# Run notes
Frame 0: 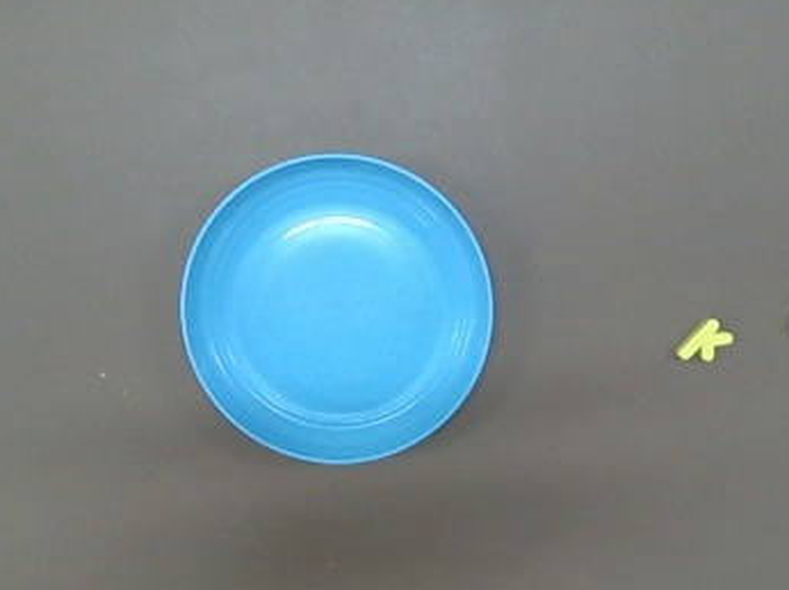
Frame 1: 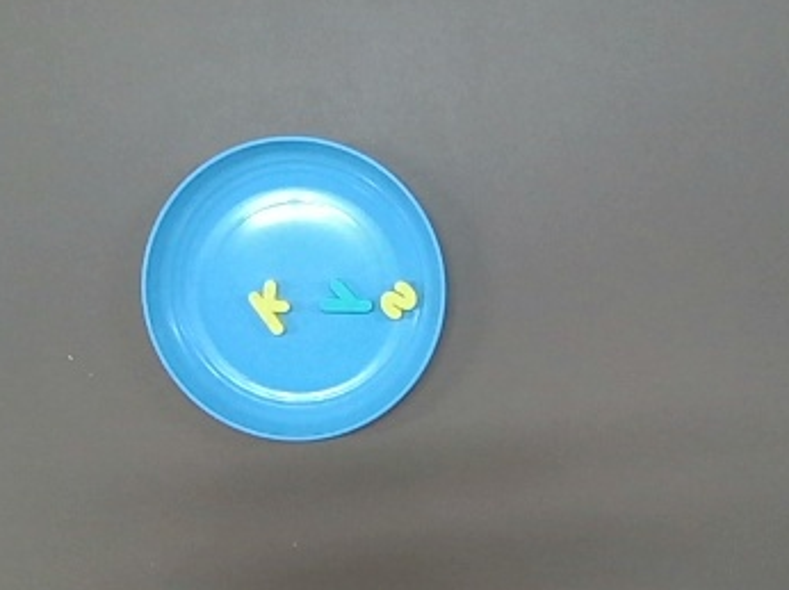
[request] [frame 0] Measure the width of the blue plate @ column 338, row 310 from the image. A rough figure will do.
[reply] 0.20 m
